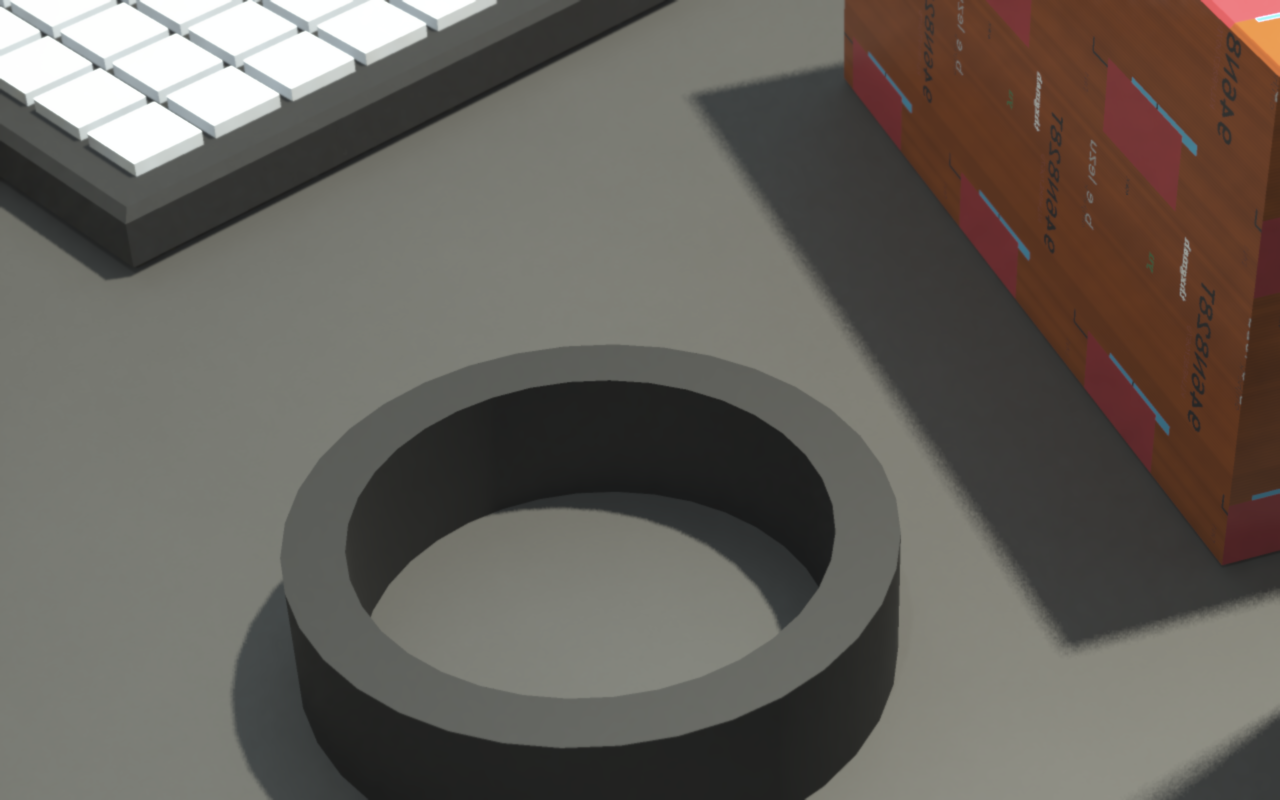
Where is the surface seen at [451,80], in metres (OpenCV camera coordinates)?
(-0.039, -0.066, 0.566)

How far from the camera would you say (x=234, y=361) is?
0.505m

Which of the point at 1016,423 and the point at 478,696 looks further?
the point at 1016,423

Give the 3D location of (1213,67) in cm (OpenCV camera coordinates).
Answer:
(8.6, -5.0, 41.1)

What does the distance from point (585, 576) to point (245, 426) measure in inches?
2.95

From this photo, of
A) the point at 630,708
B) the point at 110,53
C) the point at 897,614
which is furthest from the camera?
the point at 110,53

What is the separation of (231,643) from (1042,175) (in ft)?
0.535

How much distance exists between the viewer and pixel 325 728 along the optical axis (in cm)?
41.8

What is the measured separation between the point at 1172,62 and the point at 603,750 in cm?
13.9

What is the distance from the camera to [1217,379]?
434mm

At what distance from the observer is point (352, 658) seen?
405 millimetres

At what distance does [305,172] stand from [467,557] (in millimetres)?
121

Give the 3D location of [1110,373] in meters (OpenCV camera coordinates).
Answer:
(0.081, -0.005, 0.475)

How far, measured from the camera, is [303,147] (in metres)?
0.545

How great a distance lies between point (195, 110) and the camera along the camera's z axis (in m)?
0.543

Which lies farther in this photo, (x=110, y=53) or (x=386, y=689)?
(x=110, y=53)

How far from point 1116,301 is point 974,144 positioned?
0.059 m

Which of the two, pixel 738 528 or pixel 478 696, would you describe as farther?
pixel 738 528

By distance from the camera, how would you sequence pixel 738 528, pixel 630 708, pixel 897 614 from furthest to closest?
pixel 738 528
pixel 897 614
pixel 630 708

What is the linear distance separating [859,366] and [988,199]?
0.141 ft

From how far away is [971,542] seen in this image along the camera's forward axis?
0.456 m

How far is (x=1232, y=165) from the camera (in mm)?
412

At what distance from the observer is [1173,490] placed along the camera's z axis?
1.509 ft
